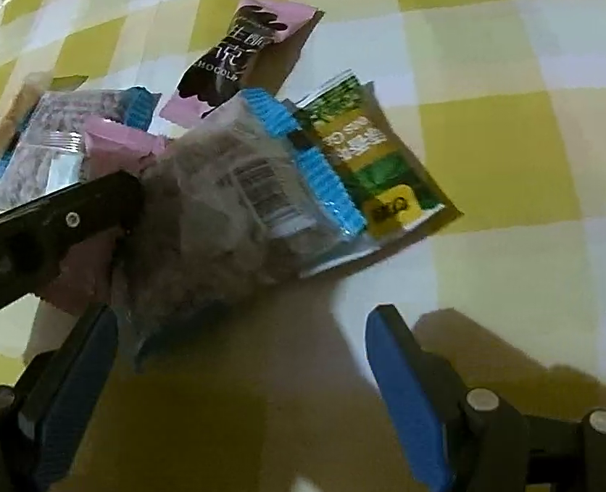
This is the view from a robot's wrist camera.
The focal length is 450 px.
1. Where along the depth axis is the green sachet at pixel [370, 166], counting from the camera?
Around 15.1 centimeters.
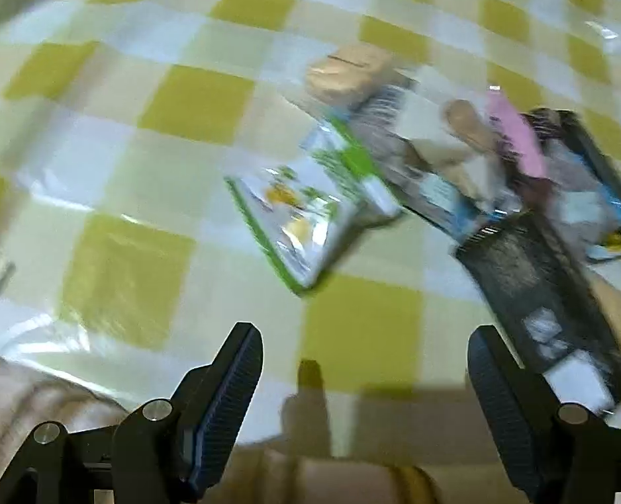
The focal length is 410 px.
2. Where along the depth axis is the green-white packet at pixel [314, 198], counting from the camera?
Around 18.2 centimeters.
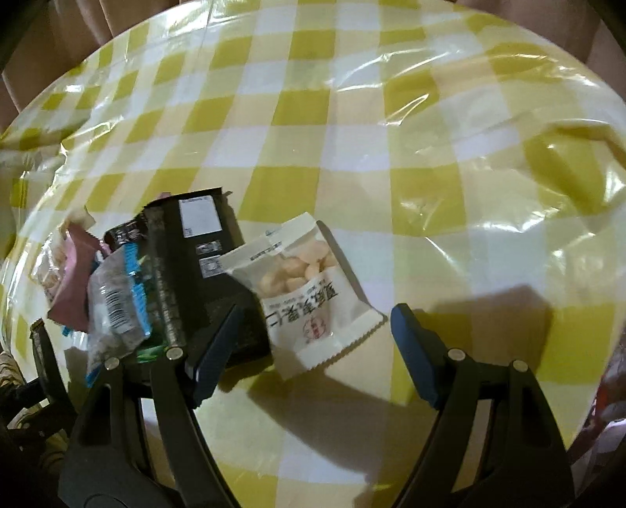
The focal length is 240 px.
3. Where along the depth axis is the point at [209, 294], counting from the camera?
Around 12.3 centimeters.
